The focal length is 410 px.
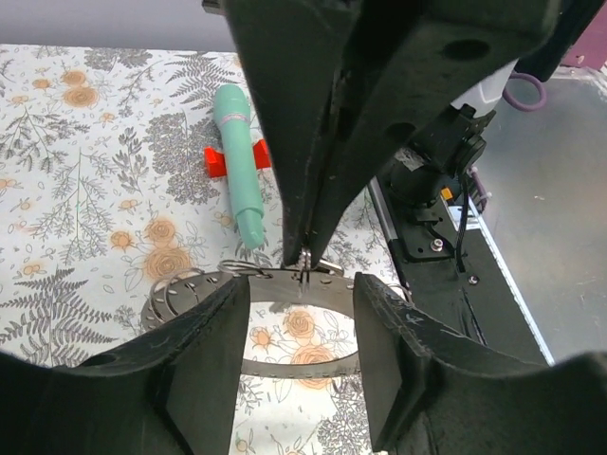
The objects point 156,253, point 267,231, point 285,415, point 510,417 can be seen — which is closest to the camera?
point 510,417

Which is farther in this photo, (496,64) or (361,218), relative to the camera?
(361,218)

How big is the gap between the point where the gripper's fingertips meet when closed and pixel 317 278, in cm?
1.7

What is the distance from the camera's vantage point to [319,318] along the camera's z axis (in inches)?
15.43

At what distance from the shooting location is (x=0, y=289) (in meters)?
0.36

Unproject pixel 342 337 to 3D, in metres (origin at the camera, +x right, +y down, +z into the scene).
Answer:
(0.037, 0.105, 0.385)

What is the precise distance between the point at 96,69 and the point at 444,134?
0.47 meters

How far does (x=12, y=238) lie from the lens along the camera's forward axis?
392 mm

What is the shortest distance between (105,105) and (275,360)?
1.272ft

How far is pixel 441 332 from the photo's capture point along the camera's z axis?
0.09 m

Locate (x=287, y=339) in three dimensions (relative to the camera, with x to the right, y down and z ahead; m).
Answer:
(-0.014, 0.103, 0.375)

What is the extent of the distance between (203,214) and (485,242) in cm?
32.4

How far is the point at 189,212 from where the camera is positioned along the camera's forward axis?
0.44m

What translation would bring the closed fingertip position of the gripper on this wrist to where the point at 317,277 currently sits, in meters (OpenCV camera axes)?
(0.007, 0.000, 0.016)

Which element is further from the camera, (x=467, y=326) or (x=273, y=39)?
(x=467, y=326)

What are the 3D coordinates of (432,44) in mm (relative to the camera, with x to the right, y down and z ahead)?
(21, -30, 67)

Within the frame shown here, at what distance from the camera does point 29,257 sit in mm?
383

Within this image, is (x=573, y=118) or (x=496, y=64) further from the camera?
(x=573, y=118)

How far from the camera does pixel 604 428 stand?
0.097 feet

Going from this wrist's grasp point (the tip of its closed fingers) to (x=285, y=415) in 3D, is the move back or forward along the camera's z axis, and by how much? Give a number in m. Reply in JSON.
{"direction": "forward", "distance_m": 0.187}

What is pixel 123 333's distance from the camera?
35.6cm

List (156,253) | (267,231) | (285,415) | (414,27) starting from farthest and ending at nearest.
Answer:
1. (267,231)
2. (156,253)
3. (285,415)
4. (414,27)

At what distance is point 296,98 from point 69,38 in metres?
0.65

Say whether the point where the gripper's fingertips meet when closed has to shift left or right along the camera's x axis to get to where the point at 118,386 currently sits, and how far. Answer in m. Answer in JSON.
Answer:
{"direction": "left", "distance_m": 0.019}

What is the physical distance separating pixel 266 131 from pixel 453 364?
0.07 m

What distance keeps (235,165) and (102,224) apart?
0.15 metres

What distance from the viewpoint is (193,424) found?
0.246 feet
